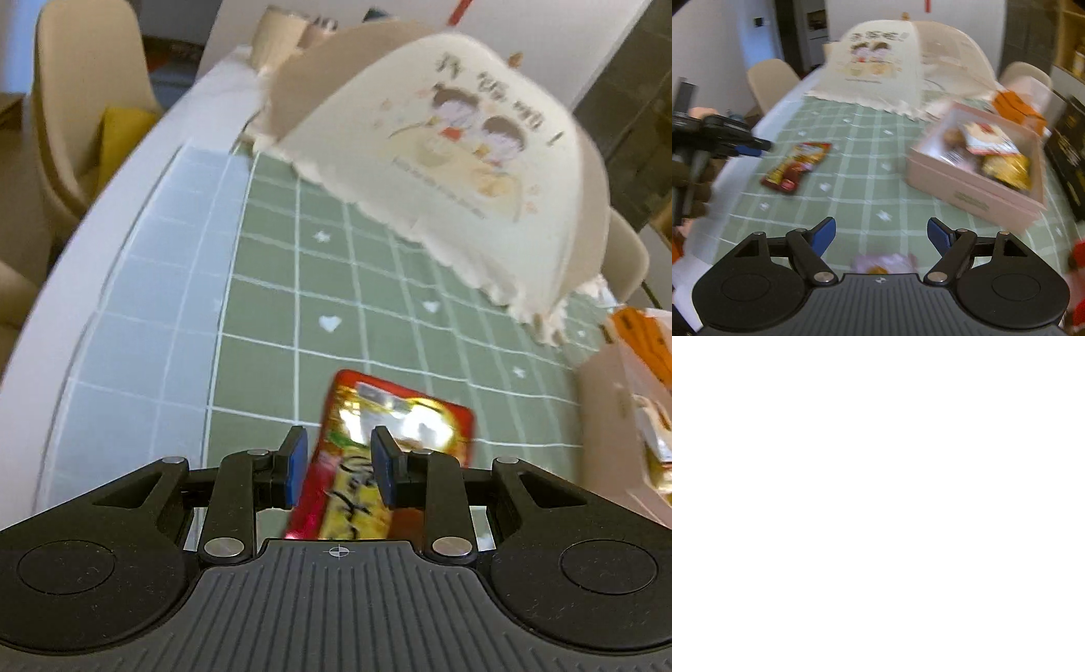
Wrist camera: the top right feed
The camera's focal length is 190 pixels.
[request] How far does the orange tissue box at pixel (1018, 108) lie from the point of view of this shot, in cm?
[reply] 36
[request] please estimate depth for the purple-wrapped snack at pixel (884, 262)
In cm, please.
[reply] 21
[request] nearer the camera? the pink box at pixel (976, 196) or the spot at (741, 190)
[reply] pink box at pixel (976, 196)
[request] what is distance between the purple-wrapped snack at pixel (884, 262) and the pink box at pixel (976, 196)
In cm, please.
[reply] 14
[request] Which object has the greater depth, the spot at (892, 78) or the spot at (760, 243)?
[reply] spot at (892, 78)
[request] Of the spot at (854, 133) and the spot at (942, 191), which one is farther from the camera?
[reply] spot at (854, 133)
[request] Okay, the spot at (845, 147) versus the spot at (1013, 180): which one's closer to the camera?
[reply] spot at (1013, 180)
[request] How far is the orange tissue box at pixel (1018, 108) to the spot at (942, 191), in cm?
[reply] 32
